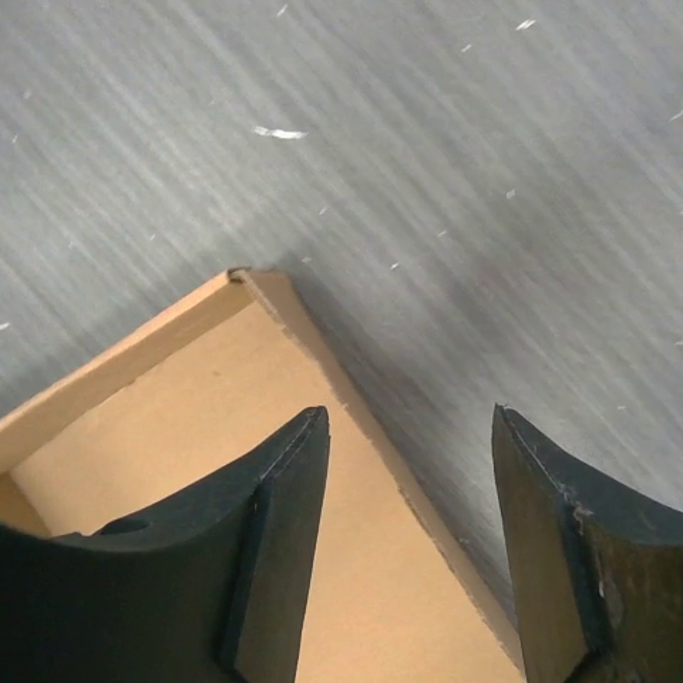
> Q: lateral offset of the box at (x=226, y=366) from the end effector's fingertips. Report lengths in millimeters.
90 to the left
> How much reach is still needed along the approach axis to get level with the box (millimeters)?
87
